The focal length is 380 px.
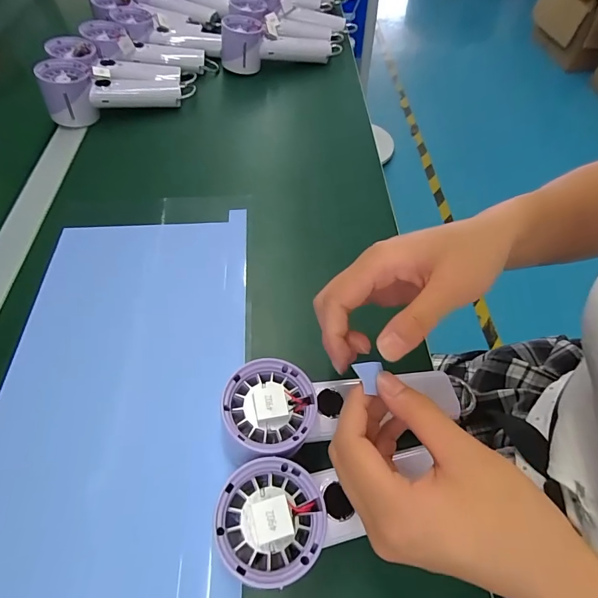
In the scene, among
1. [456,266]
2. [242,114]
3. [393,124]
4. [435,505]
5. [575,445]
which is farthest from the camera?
[393,124]

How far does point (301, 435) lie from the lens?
0.243 meters

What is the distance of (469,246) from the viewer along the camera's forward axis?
0.230 meters

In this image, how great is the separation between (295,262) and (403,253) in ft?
1.199

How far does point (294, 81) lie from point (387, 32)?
7.308 ft

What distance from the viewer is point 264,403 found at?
0.246 meters

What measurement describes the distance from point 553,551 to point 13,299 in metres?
0.443

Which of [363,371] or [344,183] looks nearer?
[363,371]

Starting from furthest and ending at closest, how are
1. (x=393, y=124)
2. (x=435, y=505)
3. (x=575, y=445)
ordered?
(x=393, y=124), (x=575, y=445), (x=435, y=505)

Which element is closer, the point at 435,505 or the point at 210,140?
the point at 435,505

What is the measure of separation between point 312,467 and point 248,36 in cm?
59.5

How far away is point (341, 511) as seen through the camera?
230 mm

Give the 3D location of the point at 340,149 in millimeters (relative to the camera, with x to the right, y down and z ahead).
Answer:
(62, -224, 569)

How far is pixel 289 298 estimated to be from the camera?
58.1 cm

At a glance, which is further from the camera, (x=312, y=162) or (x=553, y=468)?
(x=312, y=162)

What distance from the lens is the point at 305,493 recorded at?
0.229m

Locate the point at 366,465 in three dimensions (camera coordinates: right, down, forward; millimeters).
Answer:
(32, 80, 183)

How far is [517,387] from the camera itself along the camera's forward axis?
389mm

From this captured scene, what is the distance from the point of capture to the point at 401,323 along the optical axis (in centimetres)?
21.1

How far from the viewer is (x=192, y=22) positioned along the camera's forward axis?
2.175ft

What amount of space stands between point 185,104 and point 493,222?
48.4 cm

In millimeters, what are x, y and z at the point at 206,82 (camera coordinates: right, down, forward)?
(-145, -339, 595)

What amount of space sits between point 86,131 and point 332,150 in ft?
1.137
